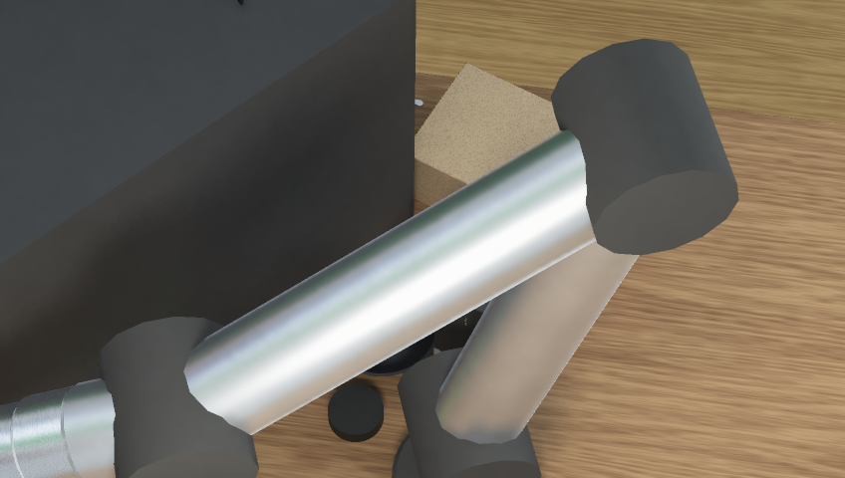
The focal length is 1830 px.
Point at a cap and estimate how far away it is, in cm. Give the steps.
Pixel: (356, 413)
Edge pixels: (355, 384), (355, 441)
Size in the image = 441 - 384 = 57 px
Physical size ~ 5.3 cm
Distance = focal length * physical size / size in the image = 1830 * 5.3 / 57 = 170.2 cm
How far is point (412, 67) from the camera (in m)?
1.57
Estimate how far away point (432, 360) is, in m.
1.51
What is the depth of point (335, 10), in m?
1.46
